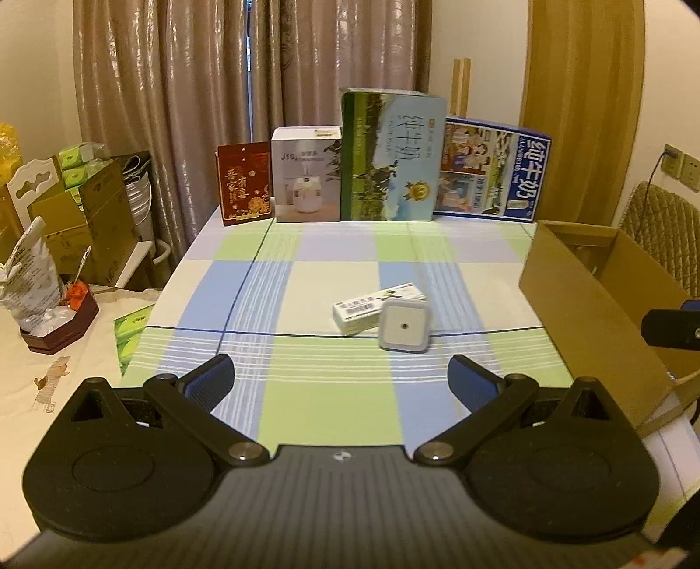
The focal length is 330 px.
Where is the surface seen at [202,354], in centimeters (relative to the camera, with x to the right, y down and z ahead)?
(-18.0, 9.9, 38.7)

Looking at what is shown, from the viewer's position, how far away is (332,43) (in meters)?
1.18

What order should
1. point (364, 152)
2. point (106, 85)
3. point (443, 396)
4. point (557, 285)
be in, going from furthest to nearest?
1. point (106, 85)
2. point (364, 152)
3. point (557, 285)
4. point (443, 396)

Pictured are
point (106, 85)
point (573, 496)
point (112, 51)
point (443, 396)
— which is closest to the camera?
point (573, 496)

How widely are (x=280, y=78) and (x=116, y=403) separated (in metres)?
1.53

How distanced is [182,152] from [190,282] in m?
1.20

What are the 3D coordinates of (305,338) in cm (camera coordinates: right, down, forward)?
(-4.8, 8.0, 42.0)

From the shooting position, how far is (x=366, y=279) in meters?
0.53

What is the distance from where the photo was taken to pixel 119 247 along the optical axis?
1.08 meters

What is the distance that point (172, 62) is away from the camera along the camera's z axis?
112.8cm

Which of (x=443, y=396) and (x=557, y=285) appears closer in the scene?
(x=443, y=396)

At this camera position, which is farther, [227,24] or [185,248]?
[185,248]

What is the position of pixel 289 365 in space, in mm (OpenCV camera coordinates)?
(-63, 106, 383)

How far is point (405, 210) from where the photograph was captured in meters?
0.68

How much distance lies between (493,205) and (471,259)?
21.7 centimetres

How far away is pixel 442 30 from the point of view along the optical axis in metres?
1.02

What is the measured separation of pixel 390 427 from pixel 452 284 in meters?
0.28

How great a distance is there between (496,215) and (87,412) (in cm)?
81.1

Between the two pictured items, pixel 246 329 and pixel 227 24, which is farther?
pixel 227 24

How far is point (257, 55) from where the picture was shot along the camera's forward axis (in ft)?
3.81

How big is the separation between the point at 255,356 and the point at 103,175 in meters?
1.06

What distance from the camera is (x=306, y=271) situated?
1.773 feet

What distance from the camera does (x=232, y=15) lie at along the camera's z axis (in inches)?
41.37
